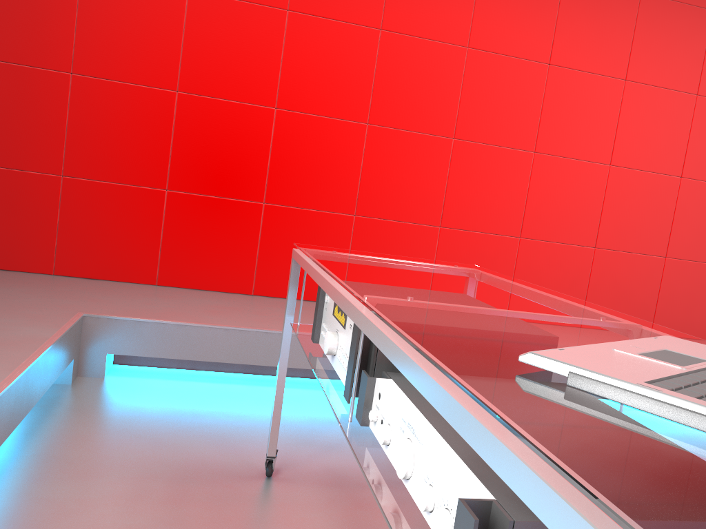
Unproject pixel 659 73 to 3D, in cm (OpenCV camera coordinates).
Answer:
(182, -114, 364)

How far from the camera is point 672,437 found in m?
0.45

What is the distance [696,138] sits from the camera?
147 inches

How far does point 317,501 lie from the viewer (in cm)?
168

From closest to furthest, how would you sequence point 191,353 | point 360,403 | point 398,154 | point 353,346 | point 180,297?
point 360,403 < point 353,346 < point 191,353 < point 180,297 < point 398,154

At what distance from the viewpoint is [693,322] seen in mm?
3914

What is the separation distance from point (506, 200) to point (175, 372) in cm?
206

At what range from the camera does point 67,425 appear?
194 centimetres

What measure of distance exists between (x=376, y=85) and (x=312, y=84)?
13.6 inches

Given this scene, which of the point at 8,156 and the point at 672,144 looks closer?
the point at 8,156

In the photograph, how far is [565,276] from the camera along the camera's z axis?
368 cm

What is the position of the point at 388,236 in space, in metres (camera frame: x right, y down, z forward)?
(0.20, -0.16, 3.42)

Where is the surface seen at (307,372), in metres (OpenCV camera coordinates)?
(-0.21, 0.49, 2.80)

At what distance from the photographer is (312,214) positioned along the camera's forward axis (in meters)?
3.31

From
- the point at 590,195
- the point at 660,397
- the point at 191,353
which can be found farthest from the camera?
the point at 590,195

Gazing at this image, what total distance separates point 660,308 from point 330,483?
2.89m

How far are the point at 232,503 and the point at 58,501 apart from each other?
1.38 feet

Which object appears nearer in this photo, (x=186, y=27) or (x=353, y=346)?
(x=353, y=346)

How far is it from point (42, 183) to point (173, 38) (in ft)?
3.18

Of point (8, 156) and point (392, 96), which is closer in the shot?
point (8, 156)

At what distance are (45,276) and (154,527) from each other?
1.97 metres

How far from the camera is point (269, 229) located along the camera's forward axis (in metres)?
3.28

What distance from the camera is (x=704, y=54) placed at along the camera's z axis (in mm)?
3682
